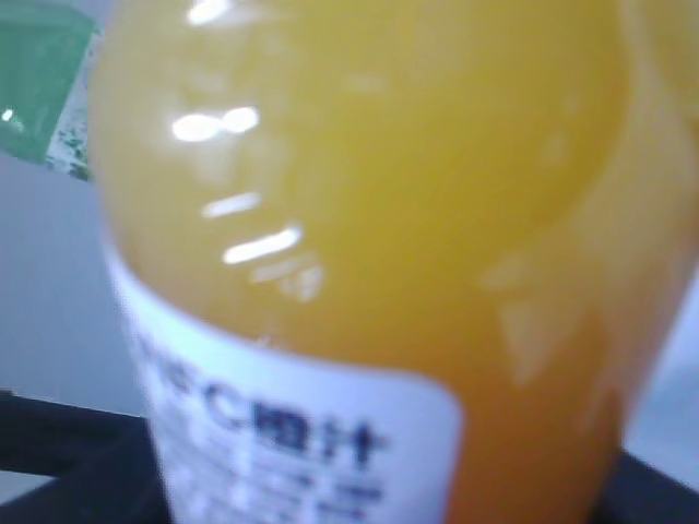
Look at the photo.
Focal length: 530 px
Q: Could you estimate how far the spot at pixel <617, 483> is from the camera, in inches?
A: Approx. 3 in
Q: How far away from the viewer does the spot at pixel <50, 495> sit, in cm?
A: Approx. 7 cm
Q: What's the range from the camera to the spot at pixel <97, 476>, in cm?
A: Approx. 7 cm
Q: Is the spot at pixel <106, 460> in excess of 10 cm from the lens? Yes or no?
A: No
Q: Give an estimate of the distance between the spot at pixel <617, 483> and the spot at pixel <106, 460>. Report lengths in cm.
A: Approx. 7 cm
